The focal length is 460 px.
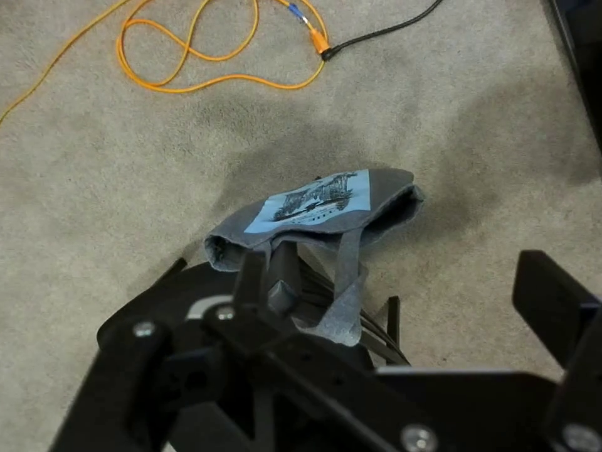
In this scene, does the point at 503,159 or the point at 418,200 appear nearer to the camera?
the point at 418,200

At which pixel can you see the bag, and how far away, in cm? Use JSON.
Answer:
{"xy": [311, 204], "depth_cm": 76.9}

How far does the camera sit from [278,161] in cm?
121.9

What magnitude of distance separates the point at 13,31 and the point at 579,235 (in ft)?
5.096

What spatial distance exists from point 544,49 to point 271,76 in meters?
0.663

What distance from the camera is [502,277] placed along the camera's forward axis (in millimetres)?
1240

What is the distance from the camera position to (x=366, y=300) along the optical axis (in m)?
1.292

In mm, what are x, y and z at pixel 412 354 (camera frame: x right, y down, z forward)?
(323, 370, 1320)

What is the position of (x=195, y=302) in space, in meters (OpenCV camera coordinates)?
(-0.188, 0.138, 0.829)

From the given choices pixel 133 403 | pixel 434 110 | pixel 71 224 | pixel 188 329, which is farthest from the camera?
pixel 71 224

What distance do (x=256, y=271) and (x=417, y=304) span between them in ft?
3.962

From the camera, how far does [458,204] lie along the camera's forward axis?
1.202 m

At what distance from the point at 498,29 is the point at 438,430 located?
4.008 ft

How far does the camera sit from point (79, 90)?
1.214 meters

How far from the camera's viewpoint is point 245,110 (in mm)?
1193

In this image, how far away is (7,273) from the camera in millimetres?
1375

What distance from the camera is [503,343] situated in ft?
4.222

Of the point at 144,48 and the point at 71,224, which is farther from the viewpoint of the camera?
the point at 71,224
